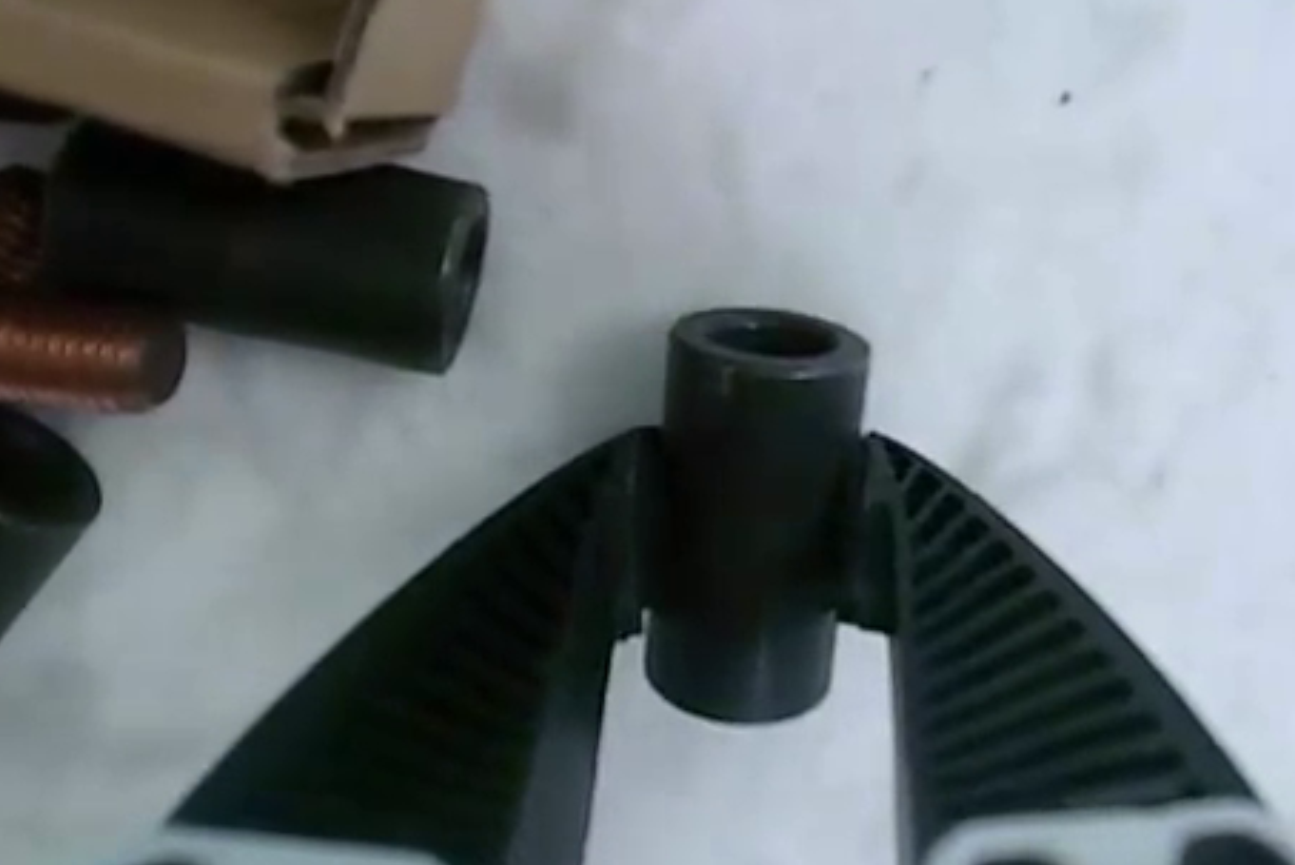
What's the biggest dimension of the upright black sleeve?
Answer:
about 3.8cm
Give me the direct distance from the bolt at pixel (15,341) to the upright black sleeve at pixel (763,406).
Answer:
about 6.2cm
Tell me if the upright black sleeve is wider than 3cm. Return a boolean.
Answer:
false
